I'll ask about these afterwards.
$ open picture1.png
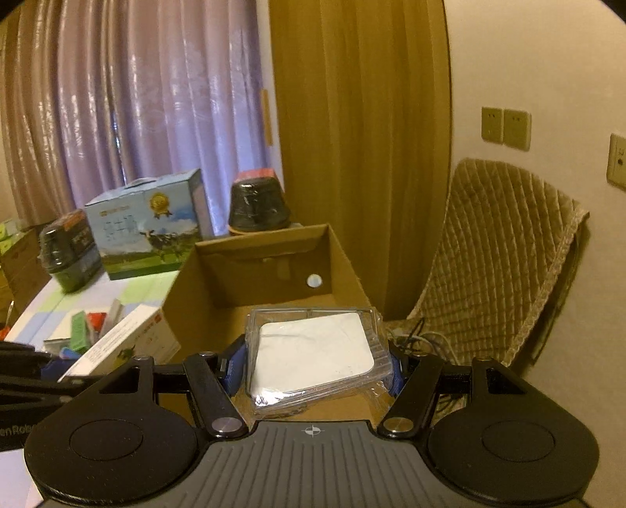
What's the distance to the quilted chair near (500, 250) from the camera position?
552 mm.
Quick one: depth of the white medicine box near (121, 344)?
151 mm.
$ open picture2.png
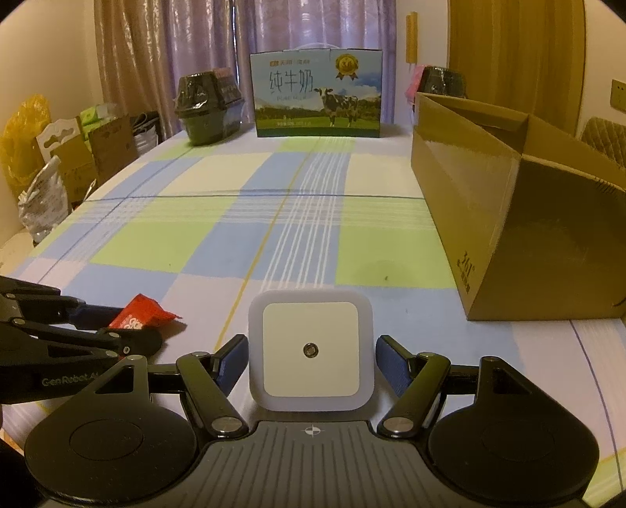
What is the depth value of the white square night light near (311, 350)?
124 mm.
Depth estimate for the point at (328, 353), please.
121 mm.
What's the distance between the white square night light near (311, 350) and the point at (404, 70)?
1330 mm.
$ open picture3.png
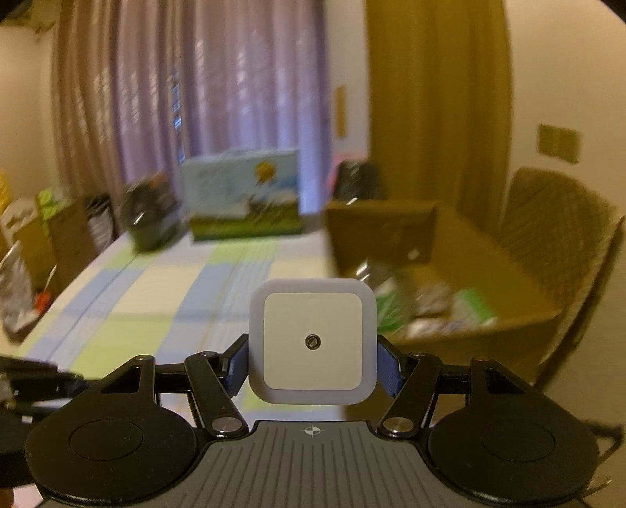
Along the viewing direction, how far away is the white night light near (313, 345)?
124 mm.
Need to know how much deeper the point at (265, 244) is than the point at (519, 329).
463 mm.
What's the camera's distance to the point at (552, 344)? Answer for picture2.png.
171 mm.
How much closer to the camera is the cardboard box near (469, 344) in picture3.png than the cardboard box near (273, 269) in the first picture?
261 mm.
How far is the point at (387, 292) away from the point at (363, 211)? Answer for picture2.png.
137 mm.
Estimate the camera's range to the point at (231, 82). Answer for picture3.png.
1292 mm.
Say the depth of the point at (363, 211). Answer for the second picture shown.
338 mm.
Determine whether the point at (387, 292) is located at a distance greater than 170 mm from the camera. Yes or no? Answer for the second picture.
Yes.
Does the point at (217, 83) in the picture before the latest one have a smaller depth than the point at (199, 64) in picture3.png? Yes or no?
Yes.
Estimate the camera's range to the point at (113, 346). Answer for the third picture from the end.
148 mm.
